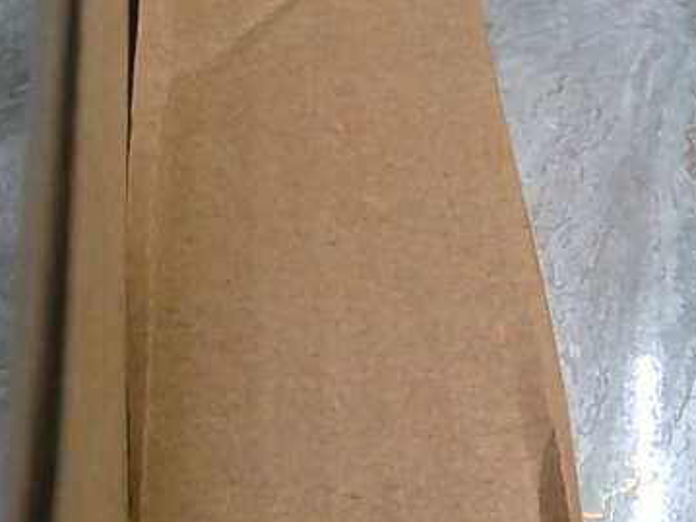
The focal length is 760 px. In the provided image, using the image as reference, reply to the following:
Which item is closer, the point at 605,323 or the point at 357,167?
the point at 357,167

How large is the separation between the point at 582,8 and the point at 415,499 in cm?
35.1

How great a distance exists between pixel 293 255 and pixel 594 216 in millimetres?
257

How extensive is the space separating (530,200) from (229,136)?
24.6 centimetres

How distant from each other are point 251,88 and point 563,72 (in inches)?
11.50

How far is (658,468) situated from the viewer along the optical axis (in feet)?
0.861

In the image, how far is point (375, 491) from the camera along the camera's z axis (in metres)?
0.070

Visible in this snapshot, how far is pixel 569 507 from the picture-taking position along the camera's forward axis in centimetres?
7.2

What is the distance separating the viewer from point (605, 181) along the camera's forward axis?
1.058 feet

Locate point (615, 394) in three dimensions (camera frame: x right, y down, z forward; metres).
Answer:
(0.097, 0.049, 0.275)

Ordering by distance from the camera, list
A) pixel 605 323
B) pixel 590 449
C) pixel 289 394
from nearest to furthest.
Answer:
pixel 289 394
pixel 590 449
pixel 605 323

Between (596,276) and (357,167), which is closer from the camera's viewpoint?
(357,167)

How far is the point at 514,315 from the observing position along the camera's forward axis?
0.262 ft

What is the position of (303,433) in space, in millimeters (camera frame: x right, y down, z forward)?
(-4, 16, 72)

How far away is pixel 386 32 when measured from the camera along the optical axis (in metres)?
0.094

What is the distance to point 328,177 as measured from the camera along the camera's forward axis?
8.4 centimetres

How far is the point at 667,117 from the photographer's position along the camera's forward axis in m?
0.343

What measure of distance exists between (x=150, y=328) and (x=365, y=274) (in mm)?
22

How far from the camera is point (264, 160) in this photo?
8.4 centimetres

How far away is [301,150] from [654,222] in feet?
0.866

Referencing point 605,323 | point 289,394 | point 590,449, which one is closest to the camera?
point 289,394

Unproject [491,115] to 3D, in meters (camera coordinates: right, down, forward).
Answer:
(0.017, -0.017, 0.090)

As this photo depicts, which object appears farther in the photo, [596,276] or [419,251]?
[596,276]
